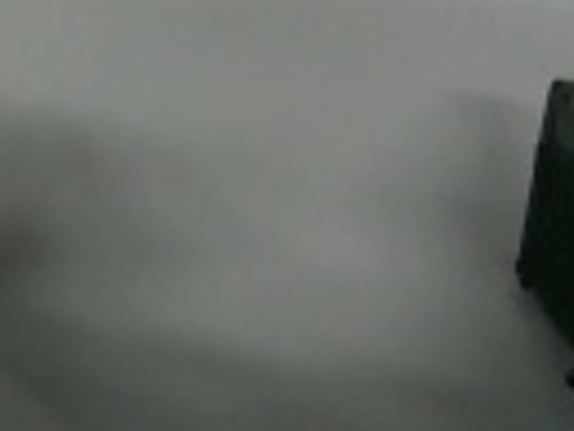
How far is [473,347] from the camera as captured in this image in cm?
11.3

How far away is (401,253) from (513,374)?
1.7 centimetres

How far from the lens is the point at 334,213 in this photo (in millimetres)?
116

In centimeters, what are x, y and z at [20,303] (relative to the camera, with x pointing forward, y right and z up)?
(10.9, -3.0, -1.0)

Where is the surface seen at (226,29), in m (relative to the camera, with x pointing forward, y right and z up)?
(0.122, -0.008, 0.024)

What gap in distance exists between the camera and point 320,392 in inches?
4.30

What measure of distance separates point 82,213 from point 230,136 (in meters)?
0.020

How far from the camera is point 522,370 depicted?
114 mm

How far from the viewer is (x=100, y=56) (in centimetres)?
11.8

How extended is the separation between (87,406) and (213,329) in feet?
0.052

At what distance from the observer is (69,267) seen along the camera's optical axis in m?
0.110

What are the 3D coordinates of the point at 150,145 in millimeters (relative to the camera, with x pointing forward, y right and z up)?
(116, -17, 8)

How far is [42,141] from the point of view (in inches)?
4.50

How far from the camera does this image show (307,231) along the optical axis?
0.115 meters

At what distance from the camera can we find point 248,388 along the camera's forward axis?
0.108m

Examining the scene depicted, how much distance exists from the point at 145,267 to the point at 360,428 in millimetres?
29

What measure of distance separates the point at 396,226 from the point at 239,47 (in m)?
0.029

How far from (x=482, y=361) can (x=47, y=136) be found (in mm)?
55
